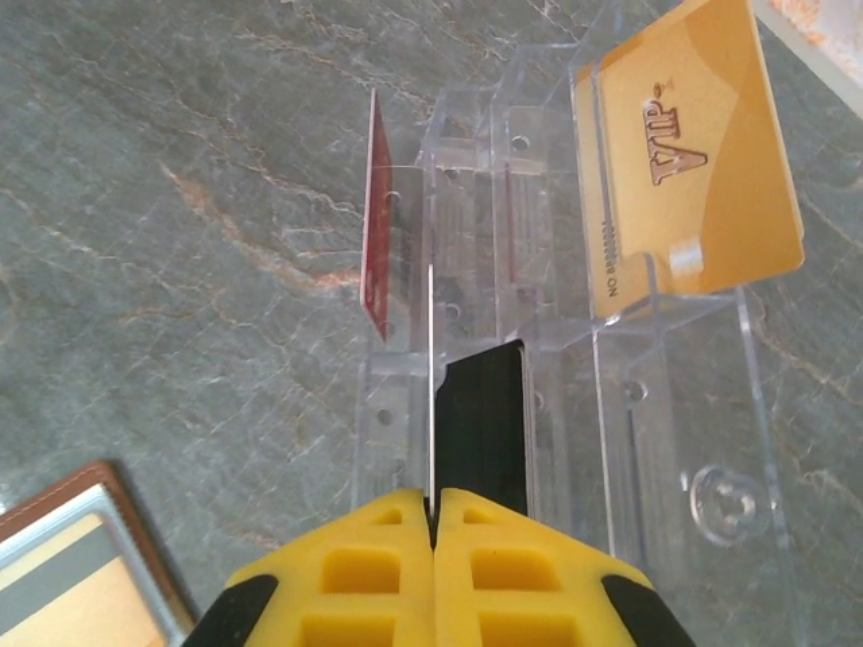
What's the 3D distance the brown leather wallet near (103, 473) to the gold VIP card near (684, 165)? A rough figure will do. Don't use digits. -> twenty-two centimetres
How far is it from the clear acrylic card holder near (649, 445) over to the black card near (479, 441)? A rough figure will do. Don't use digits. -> ten centimetres
